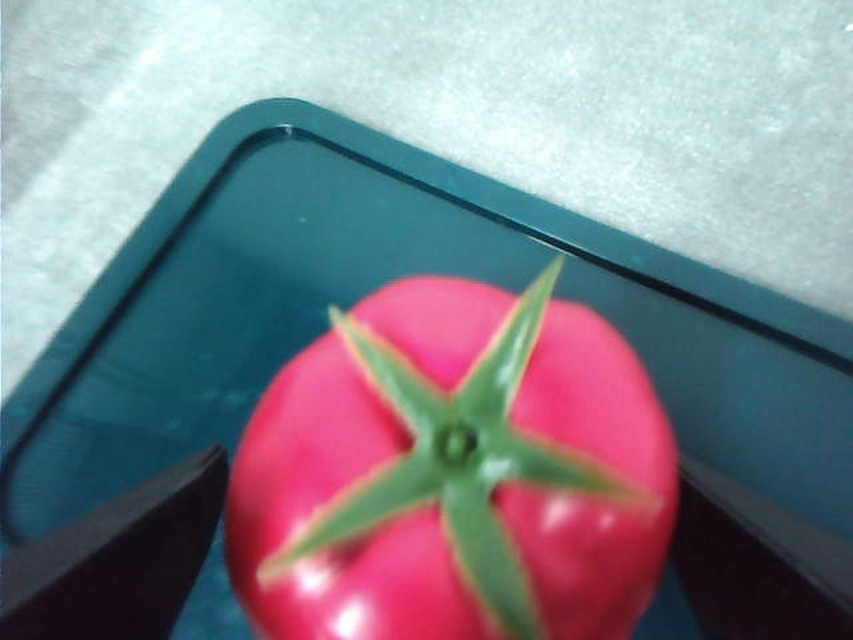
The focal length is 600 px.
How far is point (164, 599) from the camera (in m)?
0.100
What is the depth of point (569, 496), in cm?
8.1
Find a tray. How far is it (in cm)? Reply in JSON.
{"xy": [297, 210], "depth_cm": 18.4}
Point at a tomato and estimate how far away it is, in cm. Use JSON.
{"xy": [392, 514], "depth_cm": 8.2}
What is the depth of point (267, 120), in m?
0.193
